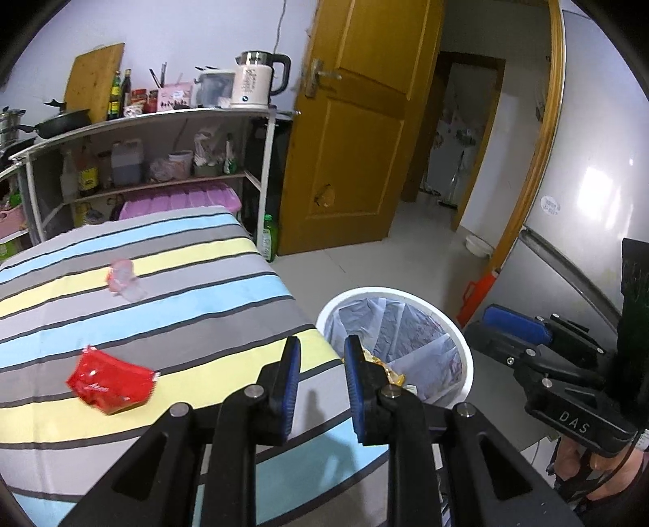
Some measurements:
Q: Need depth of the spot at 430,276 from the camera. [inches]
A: The spot at 430,276 sits about 56.8 in away.
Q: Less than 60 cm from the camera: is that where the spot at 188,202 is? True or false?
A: false
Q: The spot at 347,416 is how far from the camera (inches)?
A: Roughly 7.4 in from the viewpoint.
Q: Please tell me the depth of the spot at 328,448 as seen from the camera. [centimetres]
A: 16.2 cm from the camera.
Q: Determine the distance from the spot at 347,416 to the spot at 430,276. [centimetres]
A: That's roughly 142.3 cm.
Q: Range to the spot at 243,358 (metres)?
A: Looks like 0.216 m.
